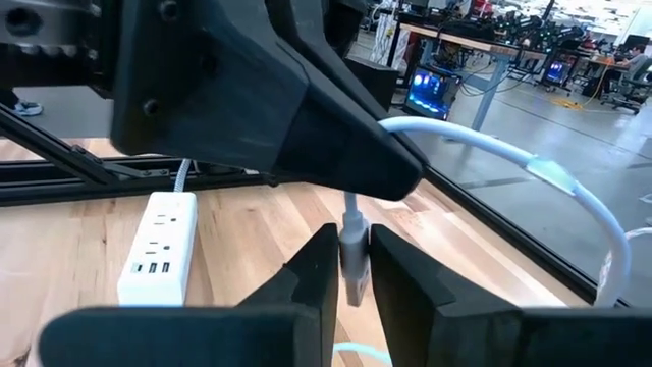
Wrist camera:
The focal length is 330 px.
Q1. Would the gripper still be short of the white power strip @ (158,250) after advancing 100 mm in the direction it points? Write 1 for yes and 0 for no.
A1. 1

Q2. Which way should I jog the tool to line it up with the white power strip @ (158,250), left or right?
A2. Pretty sure it's left.

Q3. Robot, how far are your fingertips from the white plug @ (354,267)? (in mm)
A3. Looks like 12 mm.

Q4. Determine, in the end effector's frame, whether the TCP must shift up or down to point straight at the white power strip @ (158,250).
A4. You'd move down.

